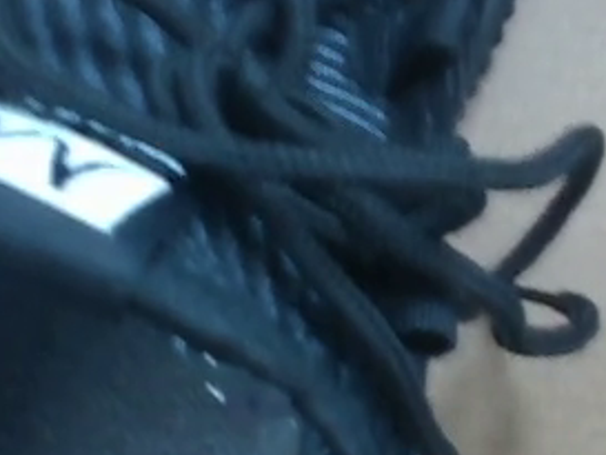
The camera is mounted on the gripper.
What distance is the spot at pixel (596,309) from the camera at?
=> 23.7cm
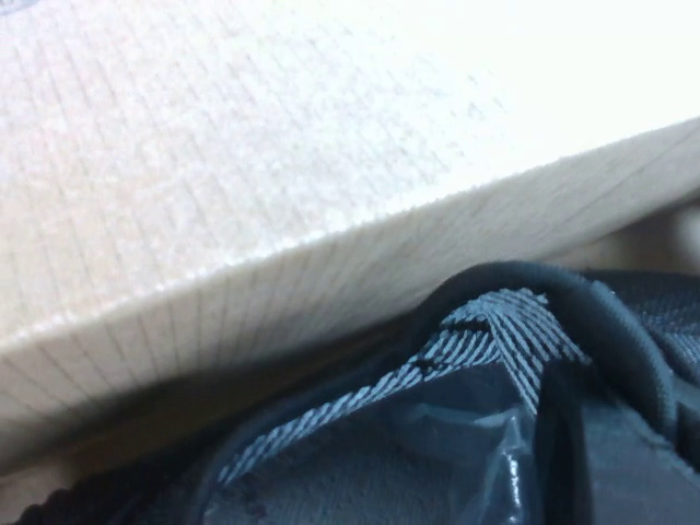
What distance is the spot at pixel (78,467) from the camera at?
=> 18.7cm
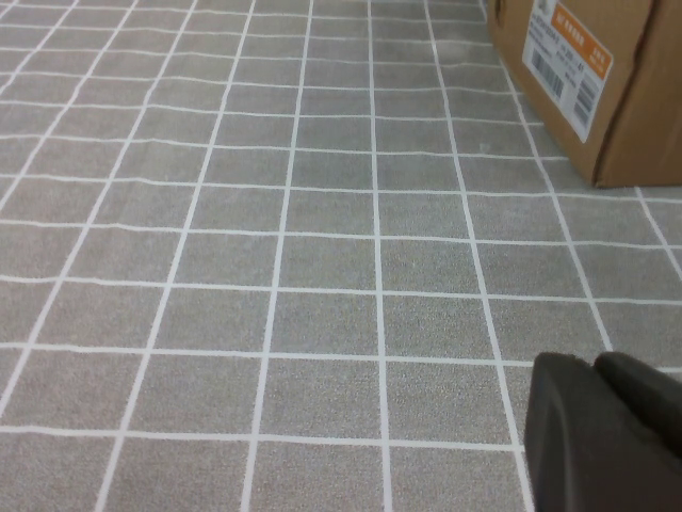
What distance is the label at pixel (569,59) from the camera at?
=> 37.5cm
